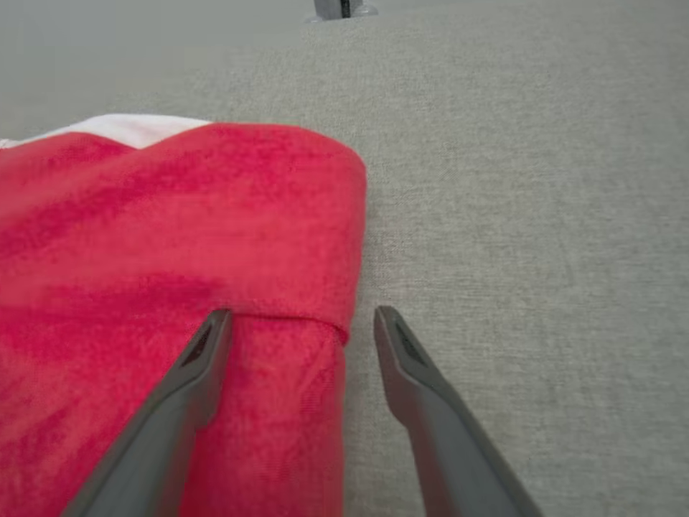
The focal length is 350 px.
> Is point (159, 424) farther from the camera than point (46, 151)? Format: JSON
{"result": false}
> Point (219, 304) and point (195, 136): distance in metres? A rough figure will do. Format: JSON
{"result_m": 0.06}
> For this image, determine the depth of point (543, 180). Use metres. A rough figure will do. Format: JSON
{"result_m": 0.16}
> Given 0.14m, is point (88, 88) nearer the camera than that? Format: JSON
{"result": false}
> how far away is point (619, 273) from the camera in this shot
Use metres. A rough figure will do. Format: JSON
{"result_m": 0.13}
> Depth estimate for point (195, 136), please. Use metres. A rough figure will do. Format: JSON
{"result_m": 0.12}
